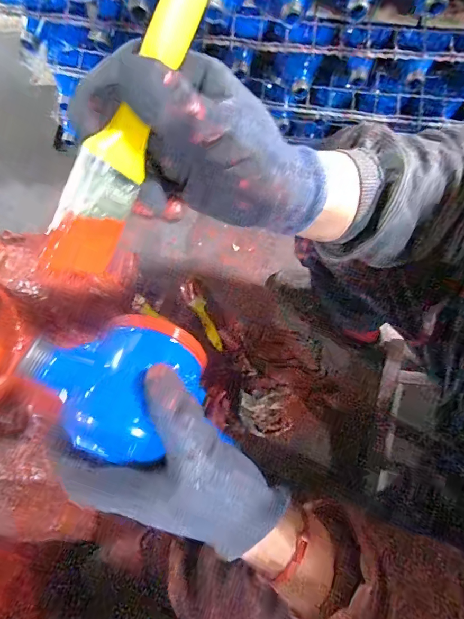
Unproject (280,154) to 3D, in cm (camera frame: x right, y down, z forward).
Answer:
(2.7, -8.7, 22.1)

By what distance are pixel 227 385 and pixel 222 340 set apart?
0.301ft

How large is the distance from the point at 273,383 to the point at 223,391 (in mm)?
106

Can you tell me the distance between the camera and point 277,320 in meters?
0.79

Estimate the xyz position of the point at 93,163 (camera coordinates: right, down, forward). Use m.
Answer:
(-0.064, -0.065, 0.172)

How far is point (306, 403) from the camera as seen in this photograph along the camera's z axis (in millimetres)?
741

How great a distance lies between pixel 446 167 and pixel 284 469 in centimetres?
55.7

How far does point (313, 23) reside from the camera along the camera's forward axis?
0.53 m

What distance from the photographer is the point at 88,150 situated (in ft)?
0.56

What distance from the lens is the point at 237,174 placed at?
205mm

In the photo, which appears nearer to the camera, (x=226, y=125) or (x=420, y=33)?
(x=226, y=125)

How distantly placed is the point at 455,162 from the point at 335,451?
0.56 meters

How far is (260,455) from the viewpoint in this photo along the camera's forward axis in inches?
26.73

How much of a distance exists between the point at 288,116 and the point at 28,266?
46.3 centimetres

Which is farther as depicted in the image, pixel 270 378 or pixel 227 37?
pixel 270 378

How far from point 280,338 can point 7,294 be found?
530 millimetres

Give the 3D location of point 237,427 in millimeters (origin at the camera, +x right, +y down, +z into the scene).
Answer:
(8, 231, 701)

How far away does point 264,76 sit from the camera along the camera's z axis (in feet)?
1.98

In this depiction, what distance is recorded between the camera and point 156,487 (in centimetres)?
20.5

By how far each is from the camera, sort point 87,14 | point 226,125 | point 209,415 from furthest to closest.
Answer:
point 209,415 → point 87,14 → point 226,125

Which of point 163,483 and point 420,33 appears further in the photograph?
point 420,33

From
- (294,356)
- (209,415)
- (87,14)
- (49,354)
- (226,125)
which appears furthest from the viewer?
(294,356)

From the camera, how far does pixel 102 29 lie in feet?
1.70
